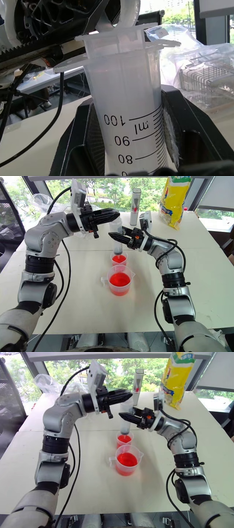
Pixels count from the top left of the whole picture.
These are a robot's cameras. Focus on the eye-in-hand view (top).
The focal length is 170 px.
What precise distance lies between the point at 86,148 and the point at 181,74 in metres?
0.446

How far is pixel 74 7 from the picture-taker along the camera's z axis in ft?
0.269

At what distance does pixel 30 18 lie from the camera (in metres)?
0.107

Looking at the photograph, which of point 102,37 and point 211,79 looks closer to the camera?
point 102,37

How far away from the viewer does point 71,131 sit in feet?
0.221

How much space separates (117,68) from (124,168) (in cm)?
4.8

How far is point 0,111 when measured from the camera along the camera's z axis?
23.2cm

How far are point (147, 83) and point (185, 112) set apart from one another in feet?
0.062

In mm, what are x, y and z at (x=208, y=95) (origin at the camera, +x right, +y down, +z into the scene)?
(201, 17, 386)

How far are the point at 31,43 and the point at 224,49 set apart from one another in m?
0.468

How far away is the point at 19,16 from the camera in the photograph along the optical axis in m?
0.129

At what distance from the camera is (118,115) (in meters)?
0.075

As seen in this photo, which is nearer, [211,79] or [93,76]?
[93,76]

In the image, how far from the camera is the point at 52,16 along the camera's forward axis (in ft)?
0.288

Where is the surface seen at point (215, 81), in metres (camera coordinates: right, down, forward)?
(0.216, -0.013, 0.386)

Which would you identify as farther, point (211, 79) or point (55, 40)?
point (211, 79)

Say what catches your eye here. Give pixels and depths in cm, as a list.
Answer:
- graduated barrel [131,115]: 7.4 cm

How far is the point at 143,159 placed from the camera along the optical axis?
82 mm
